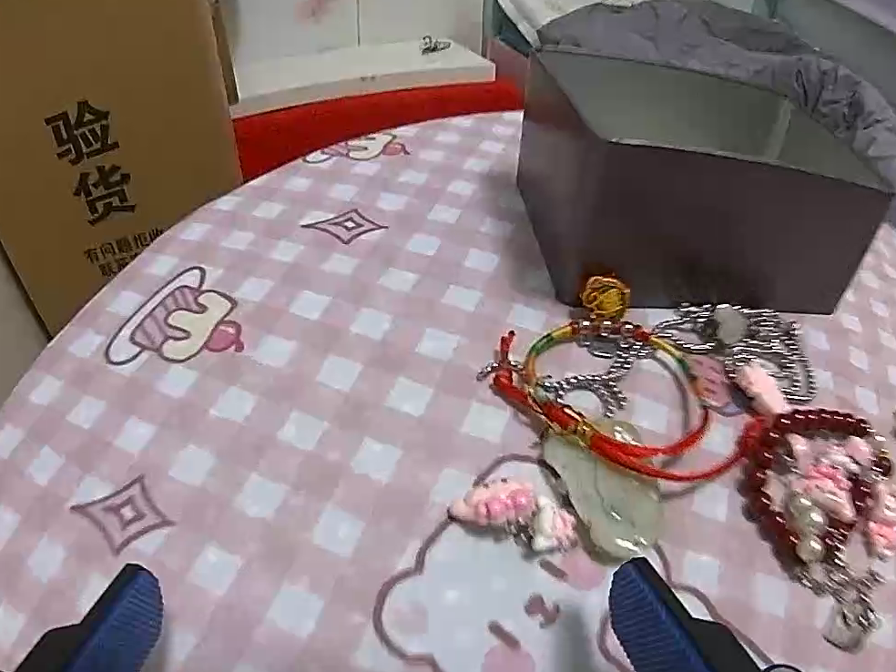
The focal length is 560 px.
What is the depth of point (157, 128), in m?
0.752
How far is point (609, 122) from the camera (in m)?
0.220
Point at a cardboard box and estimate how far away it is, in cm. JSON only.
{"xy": [81, 87], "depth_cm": 64.6}
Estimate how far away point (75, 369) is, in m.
0.183
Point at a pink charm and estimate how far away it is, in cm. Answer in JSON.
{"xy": [501, 502], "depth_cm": 14.0}
